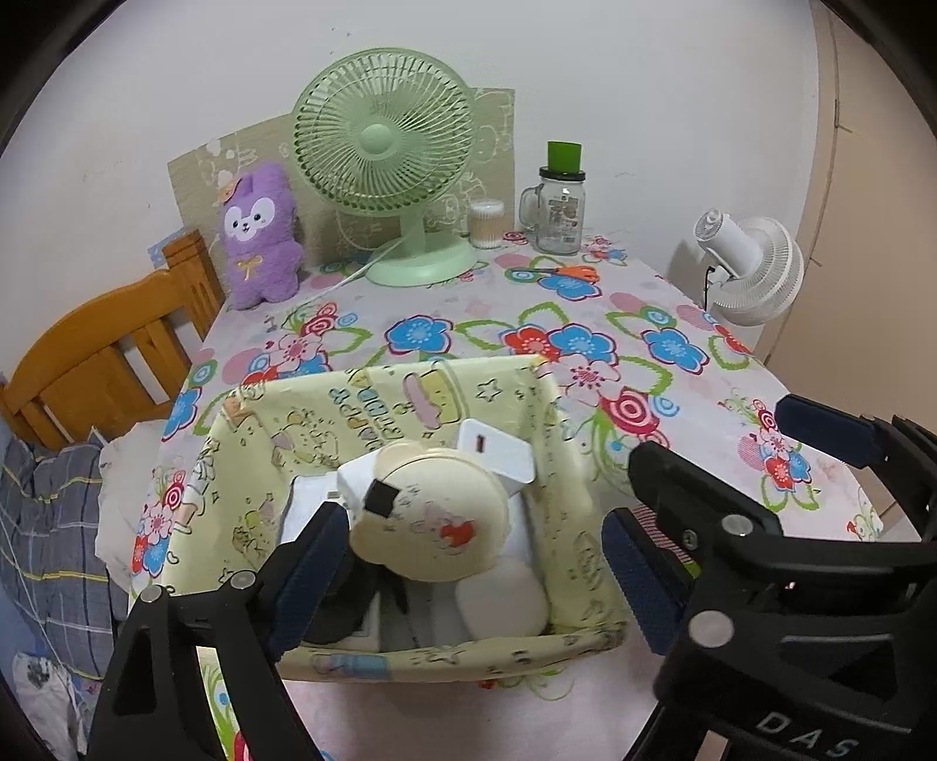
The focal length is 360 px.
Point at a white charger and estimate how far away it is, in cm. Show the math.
Position in the image: (498, 451)
Edges: (464, 421), (532, 481)
Apparent size = sqrt((532 - 464)^2 + (481 - 421)^2) = 91 px
True size ≈ 5.0 cm
Distance from the camera = focal length * true size / apparent size = 360 * 5.0 / 91 = 19.8 cm
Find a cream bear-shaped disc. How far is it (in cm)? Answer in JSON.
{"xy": [434, 527], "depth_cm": 17.1}
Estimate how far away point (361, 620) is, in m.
0.163
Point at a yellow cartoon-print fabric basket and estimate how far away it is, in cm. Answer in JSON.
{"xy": [410, 398], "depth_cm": 20.5}
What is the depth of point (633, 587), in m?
0.083
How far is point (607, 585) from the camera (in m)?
0.111
